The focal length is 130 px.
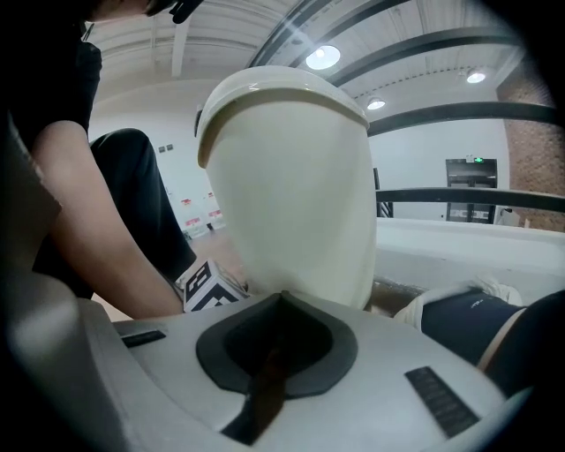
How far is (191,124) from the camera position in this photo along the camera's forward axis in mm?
1629

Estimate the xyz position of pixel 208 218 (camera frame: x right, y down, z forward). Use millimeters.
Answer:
(-1129, -79, 1895)

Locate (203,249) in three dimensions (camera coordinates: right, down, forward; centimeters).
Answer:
(-72.3, 23.6, 110.8)

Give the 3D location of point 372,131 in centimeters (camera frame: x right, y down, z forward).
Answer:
(22.3, -23.0, 25.5)

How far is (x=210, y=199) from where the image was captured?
6.282ft

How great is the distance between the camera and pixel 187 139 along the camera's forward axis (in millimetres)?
1650

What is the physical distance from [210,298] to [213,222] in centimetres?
204.2

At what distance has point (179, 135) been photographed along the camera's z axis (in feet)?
5.152

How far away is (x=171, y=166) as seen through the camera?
1587 millimetres

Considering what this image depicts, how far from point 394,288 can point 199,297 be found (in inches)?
17.66

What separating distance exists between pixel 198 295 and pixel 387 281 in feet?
1.502

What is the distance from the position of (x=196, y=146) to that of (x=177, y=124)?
52.9 centimetres

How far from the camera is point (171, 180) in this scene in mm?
1613

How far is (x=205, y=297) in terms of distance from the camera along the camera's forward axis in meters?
0.137

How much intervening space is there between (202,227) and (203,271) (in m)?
2.007

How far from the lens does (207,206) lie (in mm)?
1895

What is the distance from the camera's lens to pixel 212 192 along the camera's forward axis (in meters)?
1.928
